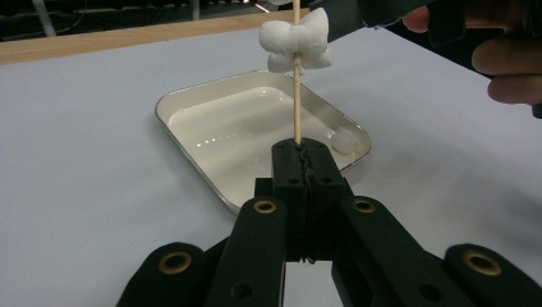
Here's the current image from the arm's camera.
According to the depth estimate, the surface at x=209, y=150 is 23 cm from the camera.
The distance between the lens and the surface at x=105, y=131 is 23 cm.
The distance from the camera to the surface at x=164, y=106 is 24 cm.
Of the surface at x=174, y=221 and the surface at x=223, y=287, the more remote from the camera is the surface at x=174, y=221.
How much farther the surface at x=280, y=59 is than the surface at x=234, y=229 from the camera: 11 cm.
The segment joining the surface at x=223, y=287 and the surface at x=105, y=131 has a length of 23 cm.
